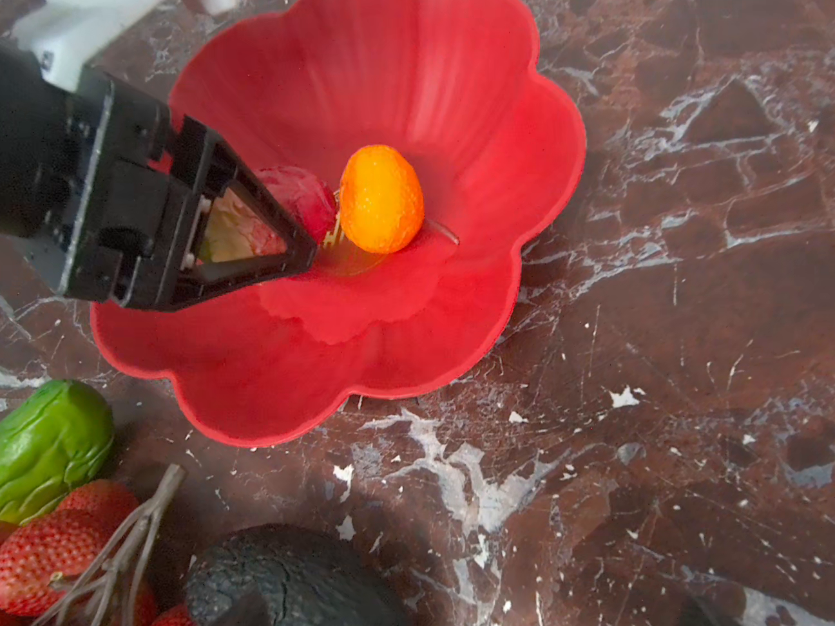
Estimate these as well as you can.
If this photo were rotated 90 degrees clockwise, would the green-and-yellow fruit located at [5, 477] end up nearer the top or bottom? top
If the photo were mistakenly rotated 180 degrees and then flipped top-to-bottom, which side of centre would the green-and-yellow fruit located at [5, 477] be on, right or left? right
